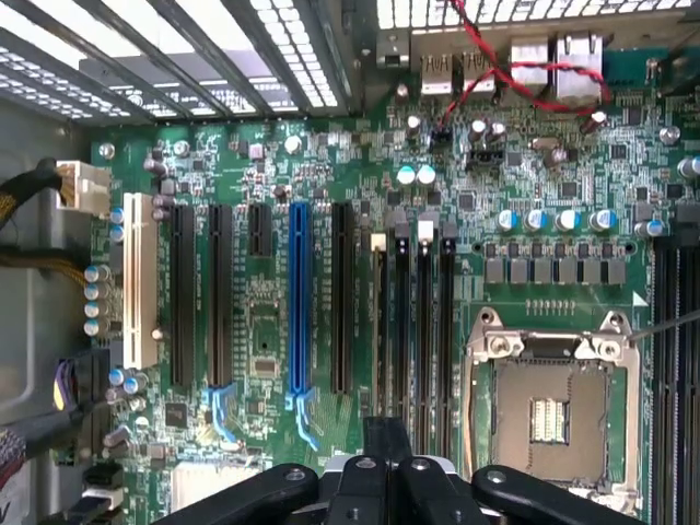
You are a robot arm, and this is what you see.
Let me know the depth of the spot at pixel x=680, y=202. ~7.4 inches.
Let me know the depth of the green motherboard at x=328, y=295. ~8.3 inches.
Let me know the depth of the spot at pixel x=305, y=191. ~8.4 inches.
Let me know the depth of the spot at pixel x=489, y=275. ~7.7 inches.
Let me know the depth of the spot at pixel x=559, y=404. ~7.7 inches.
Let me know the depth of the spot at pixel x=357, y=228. ~8.2 inches.
